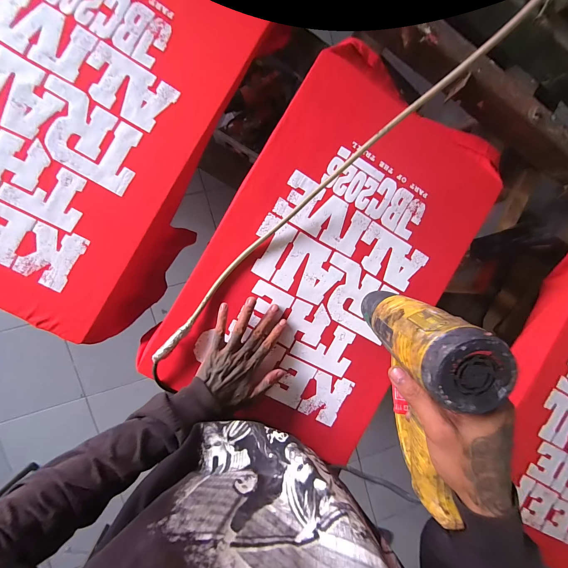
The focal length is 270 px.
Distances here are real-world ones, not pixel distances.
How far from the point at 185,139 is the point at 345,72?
0.285m

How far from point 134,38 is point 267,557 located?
2.082 feet

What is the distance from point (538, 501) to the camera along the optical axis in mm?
534

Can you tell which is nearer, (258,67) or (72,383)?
(258,67)

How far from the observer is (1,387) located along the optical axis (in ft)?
3.908

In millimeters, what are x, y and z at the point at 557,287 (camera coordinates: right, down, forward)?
(610, 7, 599)

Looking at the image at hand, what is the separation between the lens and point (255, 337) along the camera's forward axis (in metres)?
0.427

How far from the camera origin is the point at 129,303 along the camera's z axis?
1.592ft

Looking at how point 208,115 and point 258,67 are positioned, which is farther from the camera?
point 258,67

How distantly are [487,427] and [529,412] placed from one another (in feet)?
1.523

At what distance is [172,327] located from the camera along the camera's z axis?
423 millimetres

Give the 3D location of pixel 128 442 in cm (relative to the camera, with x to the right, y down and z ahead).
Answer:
(-18.9, 19.2, 32.7)

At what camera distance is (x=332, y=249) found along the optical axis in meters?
0.462

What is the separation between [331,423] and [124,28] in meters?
0.695

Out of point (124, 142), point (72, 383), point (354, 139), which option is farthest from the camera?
point (72, 383)

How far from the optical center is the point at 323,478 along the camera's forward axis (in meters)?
0.289

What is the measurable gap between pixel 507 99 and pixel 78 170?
0.683 metres

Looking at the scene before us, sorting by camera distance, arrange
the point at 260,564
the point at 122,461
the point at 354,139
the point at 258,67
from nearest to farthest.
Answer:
the point at 260,564, the point at 122,461, the point at 354,139, the point at 258,67

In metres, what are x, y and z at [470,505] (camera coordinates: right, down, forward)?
(0.158, 0.187, 0.227)

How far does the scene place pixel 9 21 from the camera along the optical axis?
0.362m

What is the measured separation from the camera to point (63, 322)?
16.00 inches

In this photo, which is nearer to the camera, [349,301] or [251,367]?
[251,367]

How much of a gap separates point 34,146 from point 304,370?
1.728 feet
